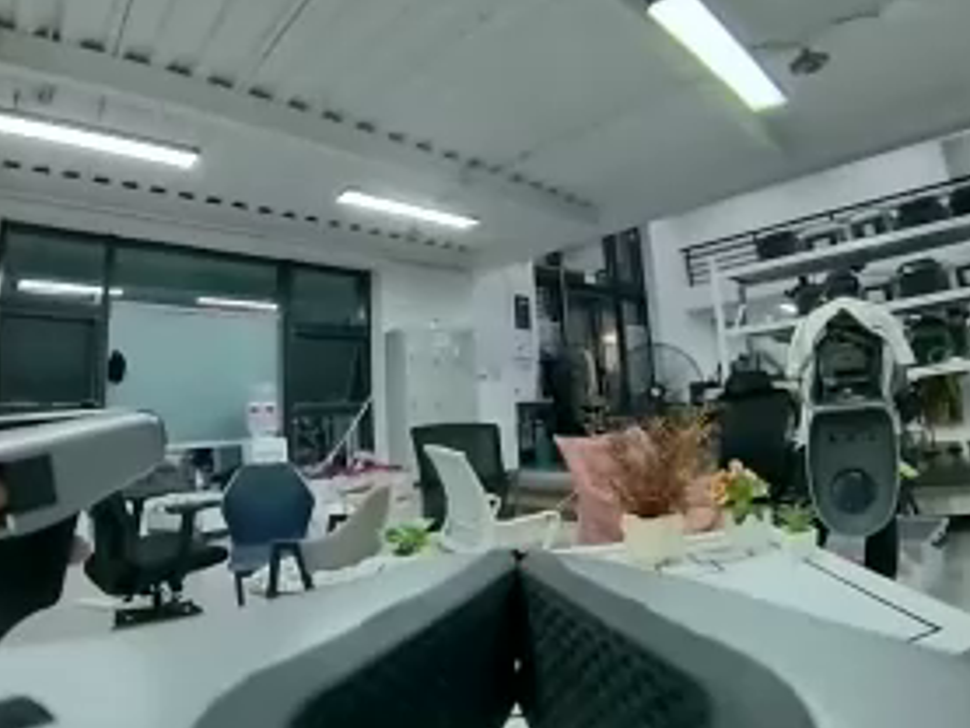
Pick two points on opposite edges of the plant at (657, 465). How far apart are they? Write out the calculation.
Actual size ≈ 15.5 cm
Opposite edges: (611, 465), (705, 465)
Size in the image = 705 − 611 = 94 px
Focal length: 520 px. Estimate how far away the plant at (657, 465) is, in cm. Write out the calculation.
Distance = focal length × actual size / size in the image = 520 × 15.5 / 94 = 85.7 cm
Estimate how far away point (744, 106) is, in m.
2.96
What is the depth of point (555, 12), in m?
2.33
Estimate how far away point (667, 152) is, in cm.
389.4
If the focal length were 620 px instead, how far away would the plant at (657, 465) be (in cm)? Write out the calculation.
Distance = focal length × actual size / size in the image = 620 × 15.5 / 94 = 102.2 cm
